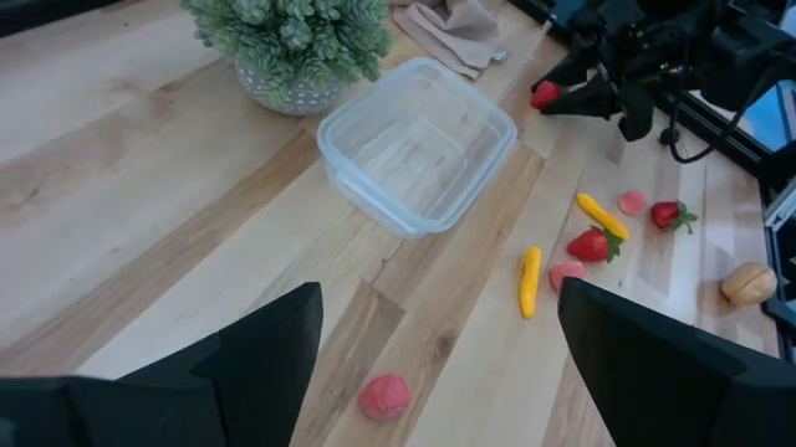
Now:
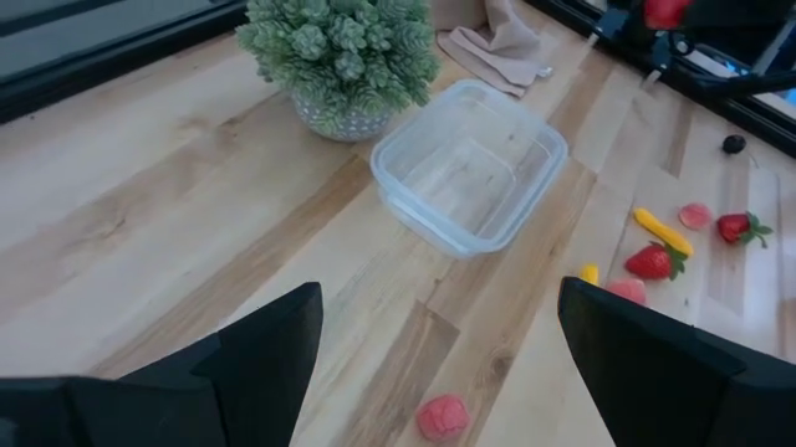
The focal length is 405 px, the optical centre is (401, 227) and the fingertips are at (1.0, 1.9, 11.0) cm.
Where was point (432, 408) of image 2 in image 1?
[374, 387]
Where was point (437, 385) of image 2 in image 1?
[380, 364]
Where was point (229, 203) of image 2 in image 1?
[164, 175]
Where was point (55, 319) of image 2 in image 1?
out of view
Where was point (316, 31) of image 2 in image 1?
out of view
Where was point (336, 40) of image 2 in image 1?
[281, 5]
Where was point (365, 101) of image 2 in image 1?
[312, 72]
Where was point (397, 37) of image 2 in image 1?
[347, 7]
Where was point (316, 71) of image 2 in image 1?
[260, 37]
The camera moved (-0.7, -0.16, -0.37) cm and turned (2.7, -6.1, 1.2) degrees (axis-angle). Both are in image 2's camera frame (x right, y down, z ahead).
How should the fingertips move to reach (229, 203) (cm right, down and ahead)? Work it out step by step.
Same point in image 1: (164, 175)
Lens distortion: small, but the shift is too small to rely on once the turn is undone
Depth ~ 30.7 cm
Right of the camera ~ -13.2 cm
Down from the camera ~ -1.9 cm
Offset = (right, down, depth) - fingertips = (-13.2, -1.9, 30.7) - (1.0, 1.9, 11.0) = (-14.2, -3.8, 19.7) cm
If I closed now, would that point be between the fingertips? no
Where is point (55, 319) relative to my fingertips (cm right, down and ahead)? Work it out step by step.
Same point in image 1: out of view, so can't triangulate
Depth ~ 23.4 cm
Right of the camera ~ -20.3 cm
Down from the camera ~ 5.4 cm
Offset = (right, down, depth) - fingertips = (-20.3, 5.4, 23.4) - (1.0, 1.9, 11.0) = (-21.3, 3.5, 12.4) cm
If I closed now, would that point be between the fingertips? no
